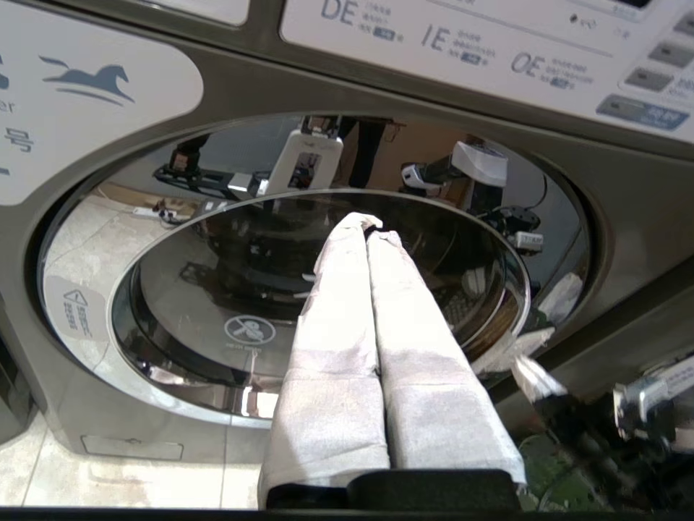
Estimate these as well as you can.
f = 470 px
depth from camera for the point at <29, 156>
11.5 inches

Need depth of the point at <238, 59> from the camera.
10.5 inches

What's the range from the camera to the point at <361, 95>?
11.9 inches

depth check: the point at <156, 169> vs the point at <137, 48>, which is farther
the point at <156, 169>

In this image, which is closer: the point at <68, 202> or the point at <53, 95>?
the point at <53, 95>

